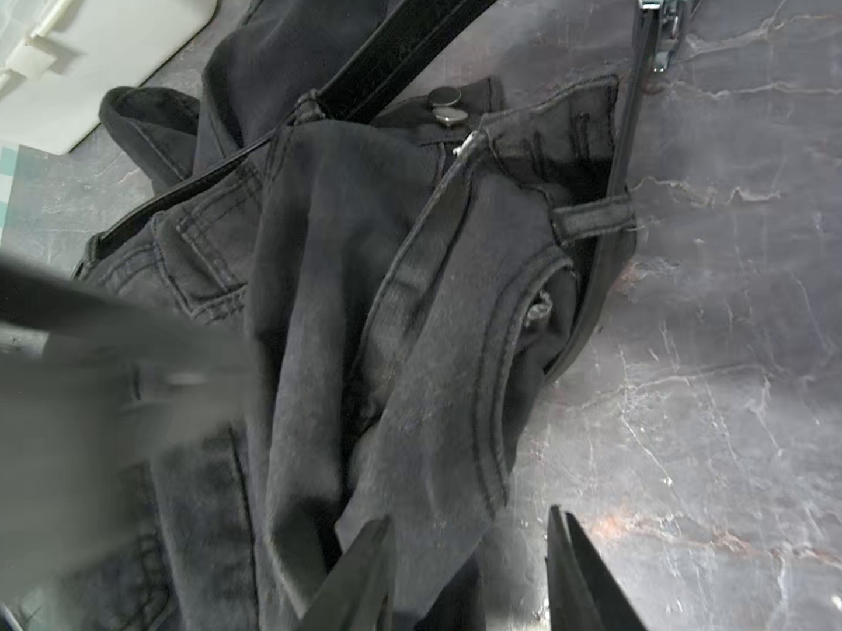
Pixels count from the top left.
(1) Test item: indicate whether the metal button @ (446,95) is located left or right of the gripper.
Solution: left
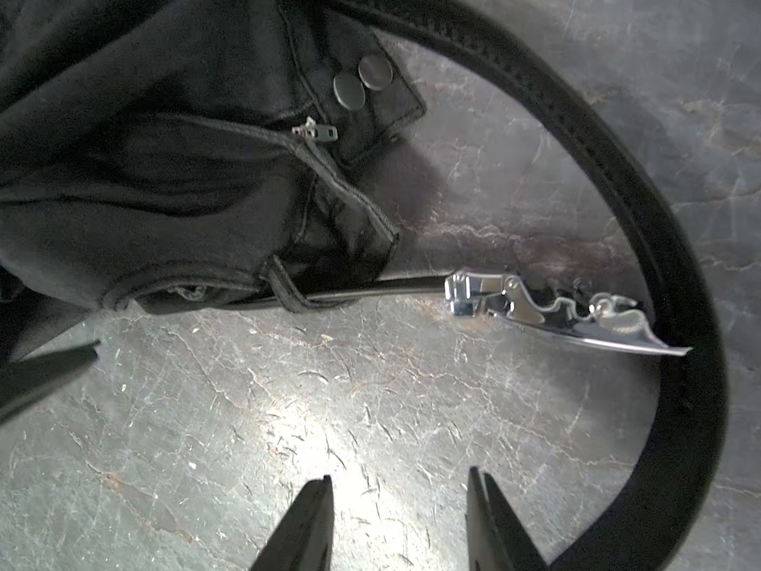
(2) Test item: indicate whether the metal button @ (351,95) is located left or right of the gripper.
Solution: left
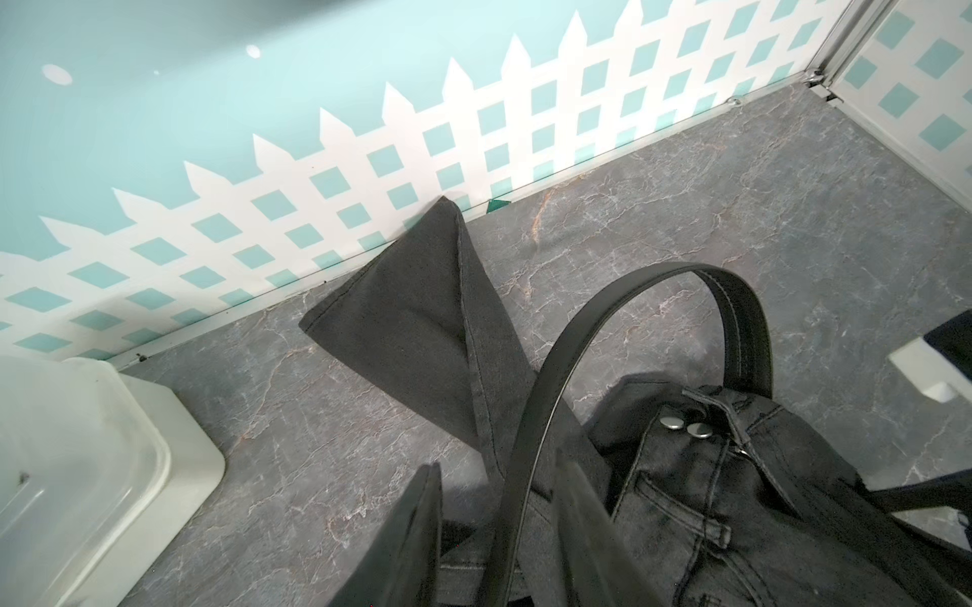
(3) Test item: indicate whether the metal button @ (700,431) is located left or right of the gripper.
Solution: right
